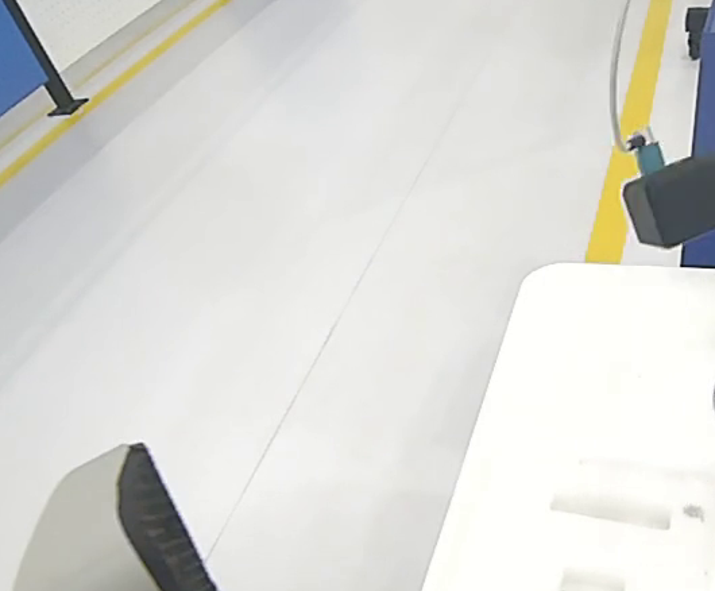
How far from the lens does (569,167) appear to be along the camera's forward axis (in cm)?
210.3

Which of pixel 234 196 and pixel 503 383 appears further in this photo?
pixel 234 196

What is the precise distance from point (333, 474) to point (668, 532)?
102.0 cm

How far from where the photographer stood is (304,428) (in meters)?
1.526

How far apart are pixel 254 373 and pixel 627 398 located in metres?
1.249

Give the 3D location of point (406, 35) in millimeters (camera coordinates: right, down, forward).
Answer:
(238, -1138, 3256)

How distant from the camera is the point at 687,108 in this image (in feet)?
7.332

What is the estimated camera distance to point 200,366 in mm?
1805

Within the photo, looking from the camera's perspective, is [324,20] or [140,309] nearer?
[140,309]

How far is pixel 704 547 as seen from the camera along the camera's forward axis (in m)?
0.415

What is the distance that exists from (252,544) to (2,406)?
93.9 centimetres

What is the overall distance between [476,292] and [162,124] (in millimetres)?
1868

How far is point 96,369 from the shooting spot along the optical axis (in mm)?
1914

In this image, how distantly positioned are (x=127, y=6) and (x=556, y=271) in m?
3.616

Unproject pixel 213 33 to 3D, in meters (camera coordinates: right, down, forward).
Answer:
(-0.690, -1.290, 3.904)

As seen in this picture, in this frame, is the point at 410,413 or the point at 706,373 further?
the point at 410,413

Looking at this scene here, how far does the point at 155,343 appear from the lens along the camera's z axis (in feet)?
6.334

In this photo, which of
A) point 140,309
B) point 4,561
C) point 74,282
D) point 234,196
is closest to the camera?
point 4,561

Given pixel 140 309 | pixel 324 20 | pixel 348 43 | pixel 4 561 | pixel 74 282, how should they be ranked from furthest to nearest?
pixel 324 20, pixel 348 43, pixel 74 282, pixel 140 309, pixel 4 561

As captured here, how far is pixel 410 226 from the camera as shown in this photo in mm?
2067

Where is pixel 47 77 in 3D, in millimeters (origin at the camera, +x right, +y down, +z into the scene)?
(-1317, -912, 3442)

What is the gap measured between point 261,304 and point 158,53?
2.356 metres

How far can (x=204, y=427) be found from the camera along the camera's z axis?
63.68 inches
